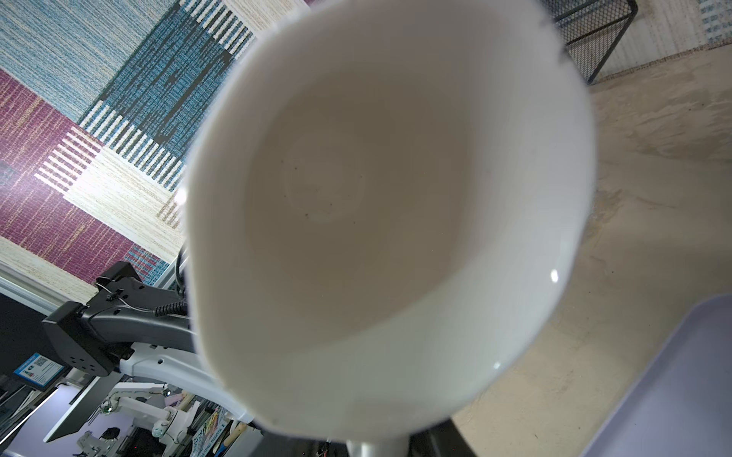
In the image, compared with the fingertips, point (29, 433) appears lower.
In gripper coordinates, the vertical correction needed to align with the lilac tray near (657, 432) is 12.7 cm down.
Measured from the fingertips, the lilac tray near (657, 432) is 25.8 cm away.
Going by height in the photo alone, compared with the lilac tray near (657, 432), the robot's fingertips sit higher.
